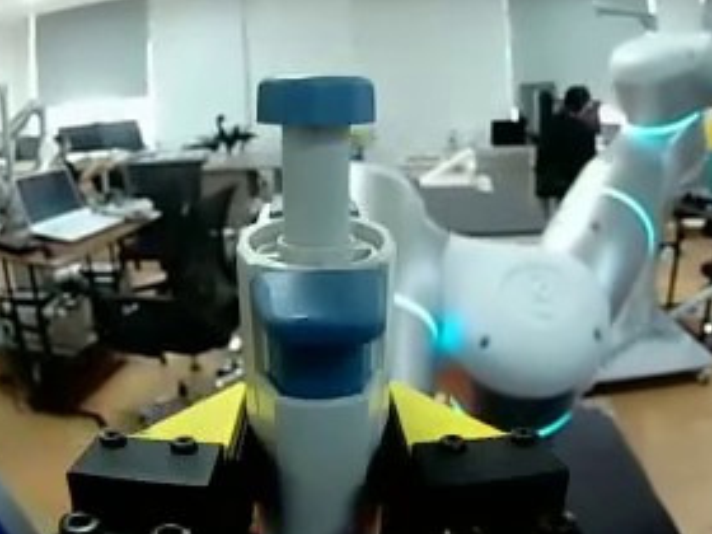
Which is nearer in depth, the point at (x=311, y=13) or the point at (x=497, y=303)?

The point at (x=497, y=303).

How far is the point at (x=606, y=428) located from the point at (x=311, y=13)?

4.97 m.

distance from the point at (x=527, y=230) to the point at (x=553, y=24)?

3.97 m.

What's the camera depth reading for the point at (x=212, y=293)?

1.86 m.

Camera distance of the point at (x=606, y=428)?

0.70 m.

